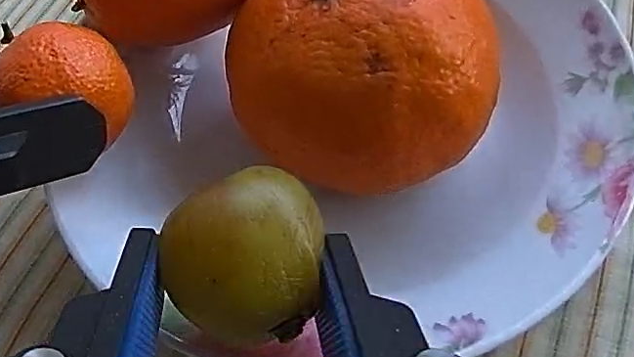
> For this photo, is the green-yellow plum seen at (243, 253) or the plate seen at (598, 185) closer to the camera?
The green-yellow plum.
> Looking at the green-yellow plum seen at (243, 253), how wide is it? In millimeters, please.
30 millimeters.
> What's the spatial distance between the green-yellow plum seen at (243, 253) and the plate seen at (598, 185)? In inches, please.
3.7 inches.
